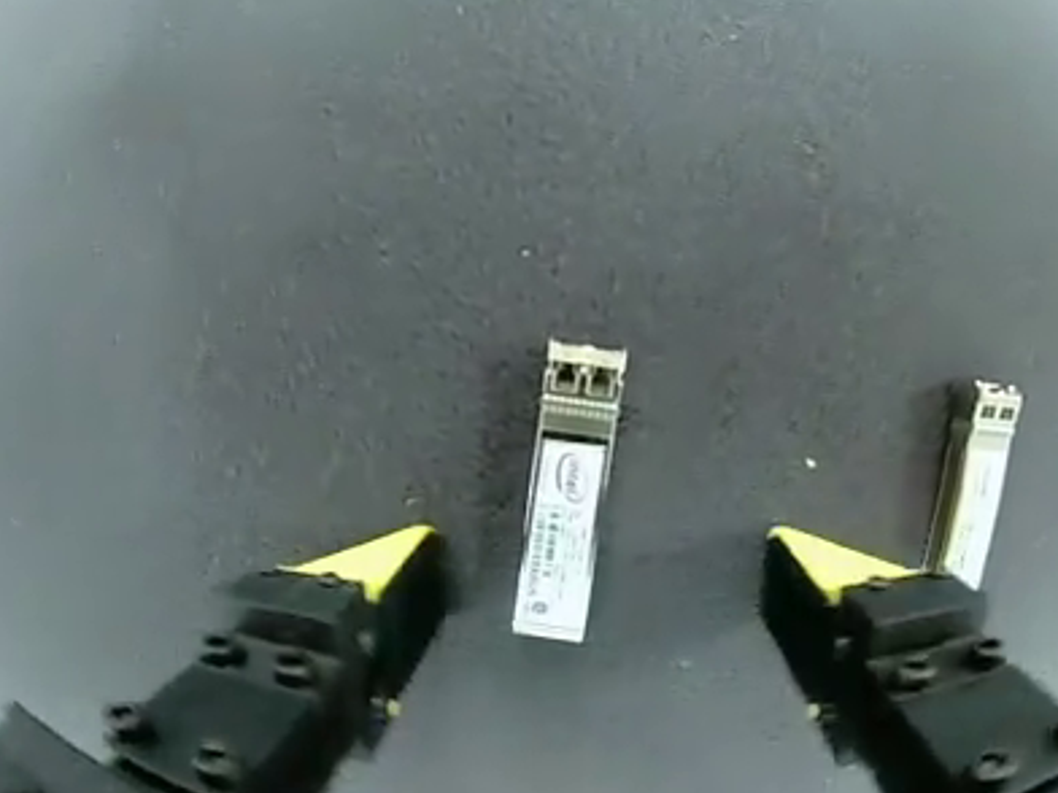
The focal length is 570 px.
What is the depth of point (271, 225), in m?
0.107
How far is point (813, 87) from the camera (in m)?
0.118
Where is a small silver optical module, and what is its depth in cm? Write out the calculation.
Location: (570, 524)
Endpoints: (530, 486), (602, 497)
Size in pixels = √((602 − 530)² + (497 − 486)²) = 73 px
Actual size ≈ 1.3 cm
Distance from the camera = focal length × actual size / size in pixels = 570 × 1.3 / 73 = 10.2 cm
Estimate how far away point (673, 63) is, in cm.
11.6
